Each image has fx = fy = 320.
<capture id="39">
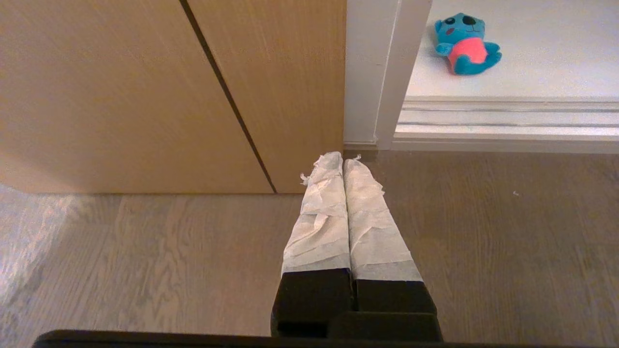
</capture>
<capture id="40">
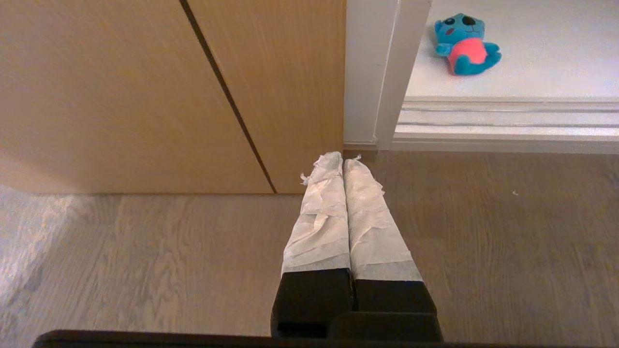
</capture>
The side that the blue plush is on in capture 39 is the right.
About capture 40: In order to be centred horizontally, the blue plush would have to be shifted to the left.
